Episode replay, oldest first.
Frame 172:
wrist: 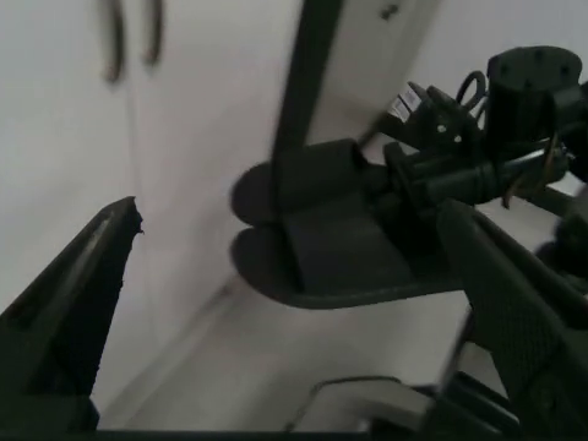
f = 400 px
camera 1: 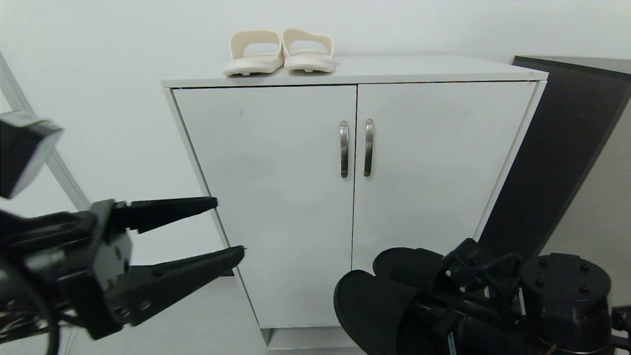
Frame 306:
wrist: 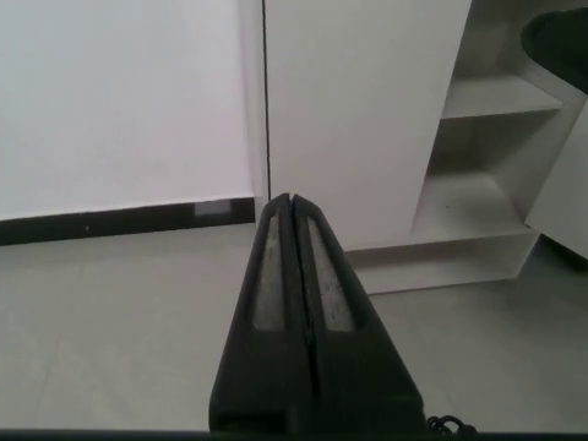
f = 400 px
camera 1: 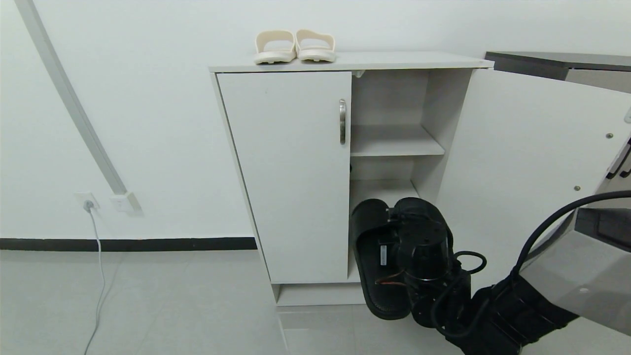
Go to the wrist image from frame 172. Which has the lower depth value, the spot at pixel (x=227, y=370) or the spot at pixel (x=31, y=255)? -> the spot at pixel (x=31, y=255)
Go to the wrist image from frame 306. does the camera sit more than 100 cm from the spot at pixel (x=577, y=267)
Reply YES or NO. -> NO
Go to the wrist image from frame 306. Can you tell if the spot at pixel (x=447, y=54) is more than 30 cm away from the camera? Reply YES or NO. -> YES
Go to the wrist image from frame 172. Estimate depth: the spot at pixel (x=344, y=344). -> approx. 82.9 cm
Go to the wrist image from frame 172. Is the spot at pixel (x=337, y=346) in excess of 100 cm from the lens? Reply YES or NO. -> NO
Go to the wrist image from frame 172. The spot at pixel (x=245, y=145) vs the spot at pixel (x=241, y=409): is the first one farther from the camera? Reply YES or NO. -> NO
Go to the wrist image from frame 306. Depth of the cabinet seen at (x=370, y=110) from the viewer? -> approx. 47.3 cm
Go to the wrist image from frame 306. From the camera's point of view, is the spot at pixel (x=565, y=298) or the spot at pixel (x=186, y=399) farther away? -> the spot at pixel (x=565, y=298)
